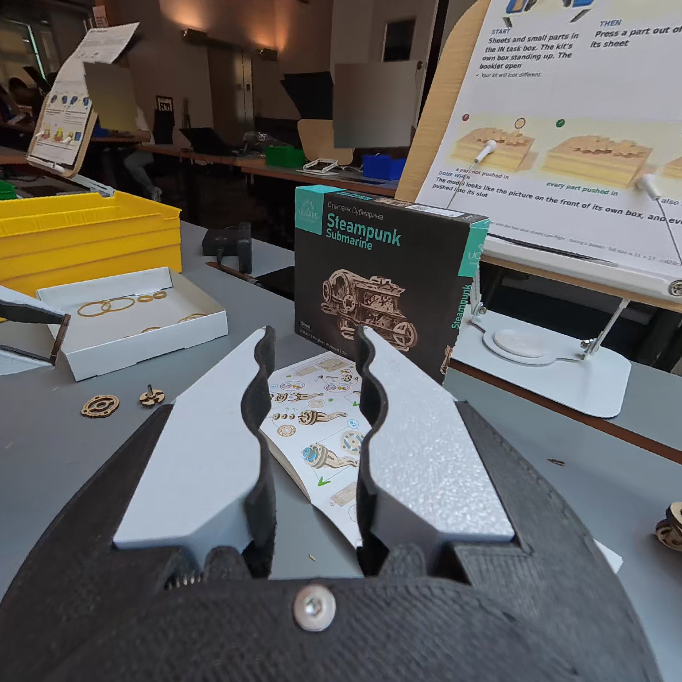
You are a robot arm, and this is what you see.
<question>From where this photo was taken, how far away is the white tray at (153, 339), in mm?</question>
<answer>about 373 millimetres</answer>
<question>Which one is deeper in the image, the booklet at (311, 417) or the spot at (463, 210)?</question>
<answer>the spot at (463, 210)</answer>
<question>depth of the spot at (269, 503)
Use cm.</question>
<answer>about 7.6 centimetres</answer>
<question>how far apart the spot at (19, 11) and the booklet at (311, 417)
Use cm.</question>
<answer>about 769.7 centimetres</answer>
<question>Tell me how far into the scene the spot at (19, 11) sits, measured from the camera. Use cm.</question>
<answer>about 478.6 centimetres</answer>
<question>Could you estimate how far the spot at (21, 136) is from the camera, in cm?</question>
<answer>about 403.7 centimetres</answer>
